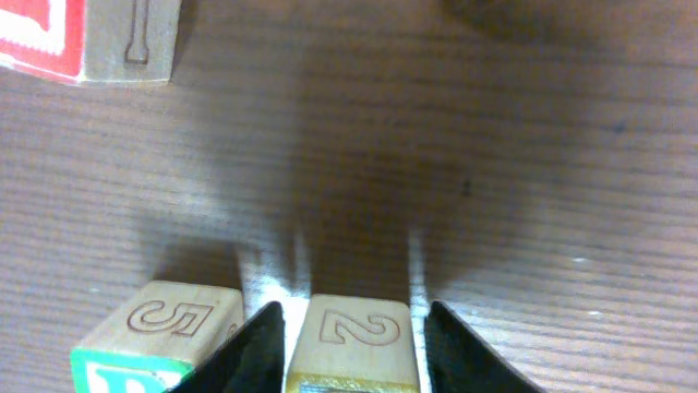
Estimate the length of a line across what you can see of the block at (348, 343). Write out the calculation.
Real size ≈ 2.8 cm
Endpoints: (298, 343), (412, 343)
Size in the image = 412 - 298 = 114 px
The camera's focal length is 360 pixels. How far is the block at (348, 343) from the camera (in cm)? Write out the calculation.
Depth = focal length * real size / size in the image = 360 * 2.8 / 114 = 8.8 cm
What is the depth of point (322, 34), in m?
0.08
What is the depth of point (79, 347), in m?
0.08
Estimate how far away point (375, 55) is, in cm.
8.4
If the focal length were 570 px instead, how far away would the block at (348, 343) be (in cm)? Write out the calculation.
Depth = focal length * real size / size in the image = 570 * 2.8 / 114 = 14.0 cm
